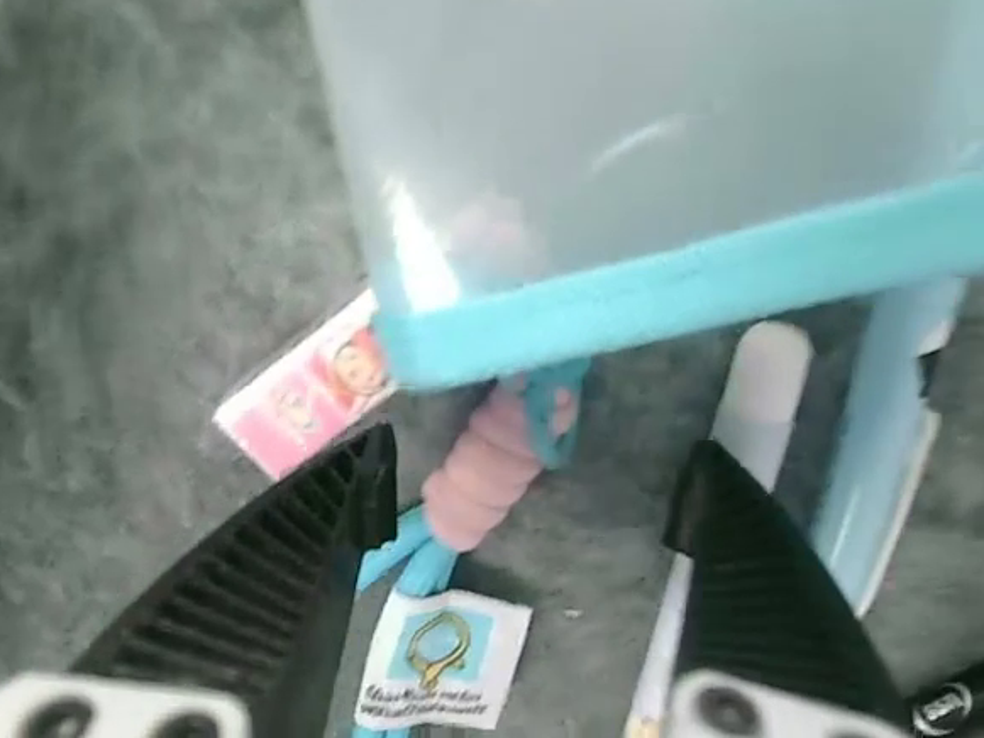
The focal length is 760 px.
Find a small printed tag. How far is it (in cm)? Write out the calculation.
Pixel: (432, 664)
Edge pixels: (372, 648), (510, 682)
Span in pixels = √((510 − 372)² + (682 − 648)²) = 142 px
Actual span ≈ 2.8 cm
Distance from the camera = focal length × actual span ÷ span in pixels = 760 × 2.8 ÷ 142 = 15.0 cm
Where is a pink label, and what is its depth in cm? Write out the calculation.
Pixel: (309, 400)
Edge pixels: (243, 450), (377, 344)
Span in pixels = √((377 − 243)² + (450 − 344)²) = 171 px
Actual span ≈ 2.9 cm
Distance from the camera = focal length × actual span ÷ span in pixels = 760 × 2.9 ÷ 171 = 12.9 cm
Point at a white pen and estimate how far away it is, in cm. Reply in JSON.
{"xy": [752, 408], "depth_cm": 13.7}
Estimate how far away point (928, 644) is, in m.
0.146
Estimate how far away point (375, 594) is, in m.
0.150
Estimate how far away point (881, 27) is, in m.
0.123
